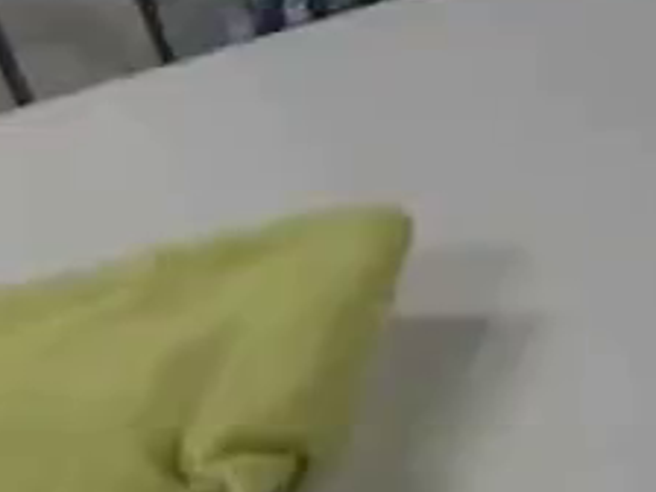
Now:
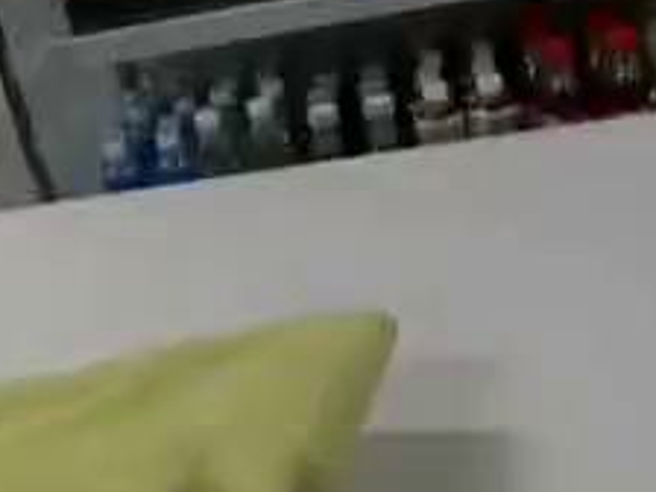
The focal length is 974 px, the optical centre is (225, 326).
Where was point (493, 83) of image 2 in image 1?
out of view
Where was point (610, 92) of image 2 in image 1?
out of view
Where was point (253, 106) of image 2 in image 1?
out of view
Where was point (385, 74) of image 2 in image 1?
out of view
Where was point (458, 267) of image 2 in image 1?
out of view
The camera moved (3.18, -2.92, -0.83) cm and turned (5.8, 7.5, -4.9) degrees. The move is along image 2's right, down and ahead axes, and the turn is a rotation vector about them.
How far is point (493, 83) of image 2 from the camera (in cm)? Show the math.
In image 1: out of view, so can't triangulate
Estimated depth ≈ 122.2 cm
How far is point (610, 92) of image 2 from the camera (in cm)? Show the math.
In image 1: out of view, so can't triangulate
Estimated depth ≈ 117.7 cm
